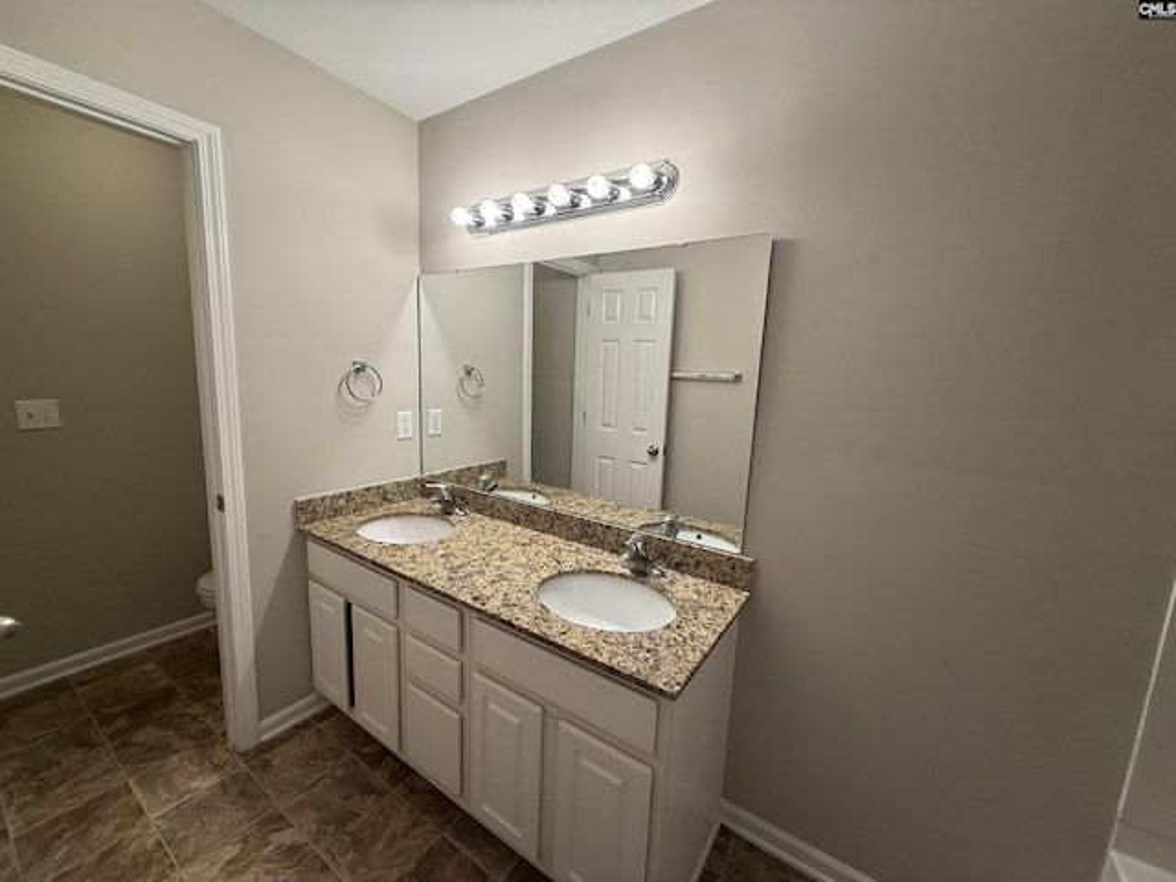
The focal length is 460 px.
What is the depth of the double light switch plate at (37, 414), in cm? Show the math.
Endpoints: (15, 414), (60, 414)
Real size ≈ 18.0 cm
Size in pixels = 60 - 15 = 45 px
Distance from the camera = focal length · real size / size in pixels = 460 · 18.0 / 45 = 184.0 cm
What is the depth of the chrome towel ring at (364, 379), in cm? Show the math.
Endpoints: (345, 372), (380, 396)
Real size ≈ 17.3 cm
Size in pixels = √((380 - 345)² + (396 - 372)²) = 42 px
Distance from the camera = focal length · real size / size in pixels = 460 · 17.3 / 42 = 189.5 cm
